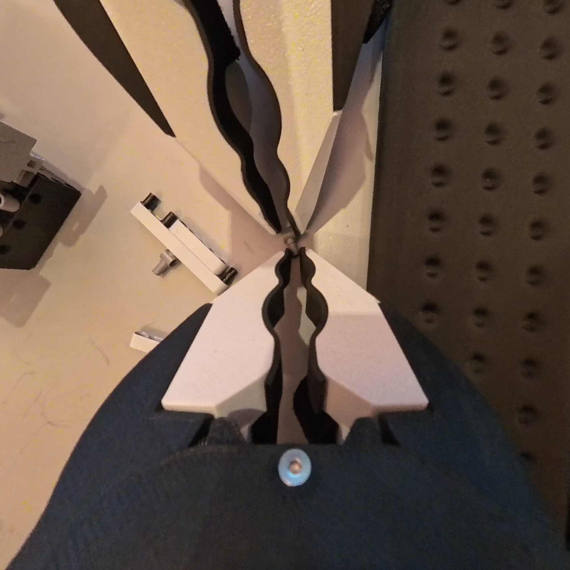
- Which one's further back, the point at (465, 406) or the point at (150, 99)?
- The point at (150, 99)
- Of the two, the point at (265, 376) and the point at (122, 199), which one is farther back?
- The point at (122, 199)
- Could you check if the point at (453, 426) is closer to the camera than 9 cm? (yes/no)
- Yes
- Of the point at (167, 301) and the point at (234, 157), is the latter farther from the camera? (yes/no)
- No
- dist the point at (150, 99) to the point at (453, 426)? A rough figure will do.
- About 13 cm
